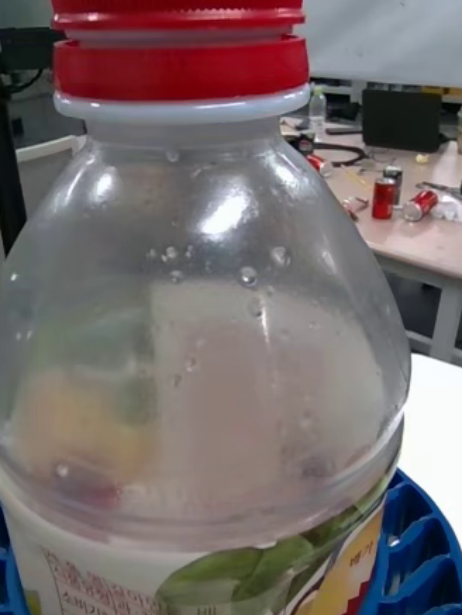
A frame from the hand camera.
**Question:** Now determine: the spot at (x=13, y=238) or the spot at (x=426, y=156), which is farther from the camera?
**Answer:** The spot at (x=426, y=156).

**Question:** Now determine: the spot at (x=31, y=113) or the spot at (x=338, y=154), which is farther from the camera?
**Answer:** The spot at (x=31, y=113).

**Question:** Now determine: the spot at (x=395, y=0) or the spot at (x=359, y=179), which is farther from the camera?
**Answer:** The spot at (x=395, y=0).

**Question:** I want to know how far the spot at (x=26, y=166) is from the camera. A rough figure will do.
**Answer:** 1.5 m.

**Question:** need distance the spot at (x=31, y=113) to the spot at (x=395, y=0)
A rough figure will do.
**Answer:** 4.0 m.

